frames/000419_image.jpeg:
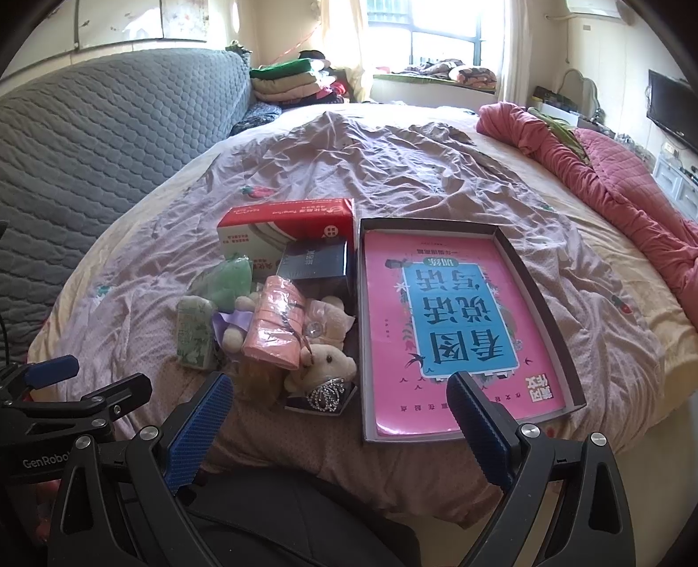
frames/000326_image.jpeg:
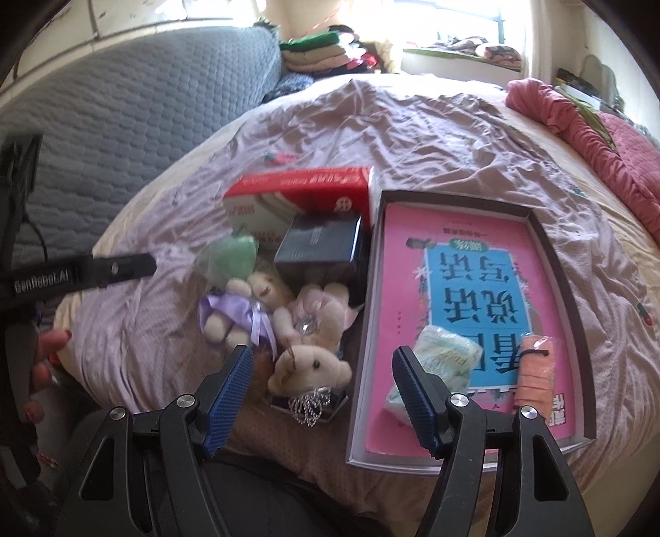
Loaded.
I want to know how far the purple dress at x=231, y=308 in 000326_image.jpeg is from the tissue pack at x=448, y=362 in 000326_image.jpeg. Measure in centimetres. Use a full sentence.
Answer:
The purple dress at x=231, y=308 in 000326_image.jpeg and the tissue pack at x=448, y=362 in 000326_image.jpeg are 16.9 centimetres apart.
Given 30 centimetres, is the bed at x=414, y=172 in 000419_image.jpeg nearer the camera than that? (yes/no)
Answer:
No
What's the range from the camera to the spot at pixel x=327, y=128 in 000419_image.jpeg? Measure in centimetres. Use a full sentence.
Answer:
The distance from the camera to the spot at pixel x=327, y=128 in 000419_image.jpeg is 70.1 centimetres.
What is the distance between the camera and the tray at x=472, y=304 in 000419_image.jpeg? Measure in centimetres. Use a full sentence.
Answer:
The range from the camera to the tray at x=472, y=304 in 000419_image.jpeg is 30.5 centimetres.
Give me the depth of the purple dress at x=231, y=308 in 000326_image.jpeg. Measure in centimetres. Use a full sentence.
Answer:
The distance from the camera to the purple dress at x=231, y=308 in 000326_image.jpeg comes out to 18.7 centimetres.
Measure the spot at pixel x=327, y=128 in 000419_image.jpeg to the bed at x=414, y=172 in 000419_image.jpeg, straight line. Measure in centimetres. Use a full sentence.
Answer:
Measured in 3D, the distance from the spot at pixel x=327, y=128 in 000419_image.jpeg to the bed at x=414, y=172 in 000419_image.jpeg is 30.0 centimetres.
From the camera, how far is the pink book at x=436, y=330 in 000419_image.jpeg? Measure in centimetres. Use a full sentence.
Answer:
Seen from the camera, the pink book at x=436, y=330 in 000419_image.jpeg lies at a depth of 28.0 centimetres.
